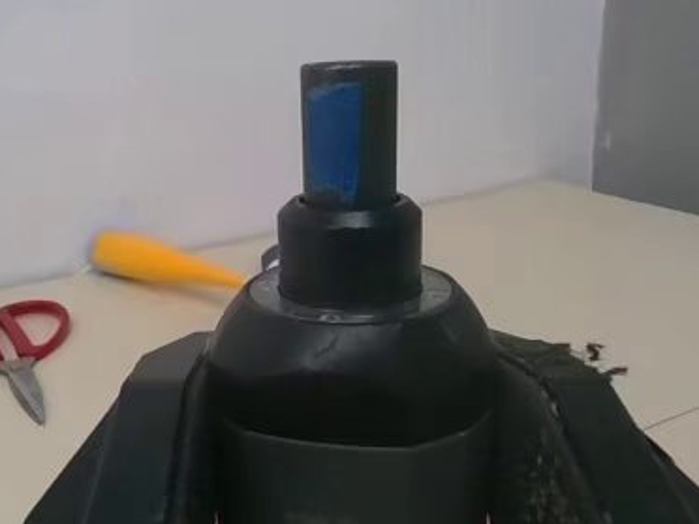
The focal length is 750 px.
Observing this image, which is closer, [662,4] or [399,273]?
[399,273]

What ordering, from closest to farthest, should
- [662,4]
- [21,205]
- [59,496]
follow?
1. [59,496]
2. [21,205]
3. [662,4]

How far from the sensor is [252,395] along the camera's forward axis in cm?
8.0

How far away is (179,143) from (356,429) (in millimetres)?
546

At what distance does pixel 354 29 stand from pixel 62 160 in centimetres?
27.1

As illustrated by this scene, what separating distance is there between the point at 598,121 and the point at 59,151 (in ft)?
1.860

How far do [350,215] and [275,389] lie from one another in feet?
0.068

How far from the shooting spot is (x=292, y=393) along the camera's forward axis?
7.8 cm

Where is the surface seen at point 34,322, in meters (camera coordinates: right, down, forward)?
(-0.212, 0.040, 0.481)

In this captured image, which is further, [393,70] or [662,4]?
[662,4]

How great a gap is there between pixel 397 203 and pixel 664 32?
752mm

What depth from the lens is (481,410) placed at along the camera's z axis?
0.083 metres

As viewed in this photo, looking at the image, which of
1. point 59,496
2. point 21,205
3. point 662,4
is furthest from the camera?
point 662,4

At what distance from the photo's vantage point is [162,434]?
71mm

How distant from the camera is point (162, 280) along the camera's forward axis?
1.765 feet

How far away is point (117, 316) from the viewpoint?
49.1 centimetres

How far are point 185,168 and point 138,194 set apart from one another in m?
0.044

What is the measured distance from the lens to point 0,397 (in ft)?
1.259

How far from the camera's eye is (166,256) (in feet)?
1.755

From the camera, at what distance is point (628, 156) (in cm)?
80.5

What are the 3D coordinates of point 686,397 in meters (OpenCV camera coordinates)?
(0.163, 0.066, 0.373)

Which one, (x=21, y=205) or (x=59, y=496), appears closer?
(x=59, y=496)

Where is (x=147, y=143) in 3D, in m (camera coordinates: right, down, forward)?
(-0.160, -0.094, 0.579)
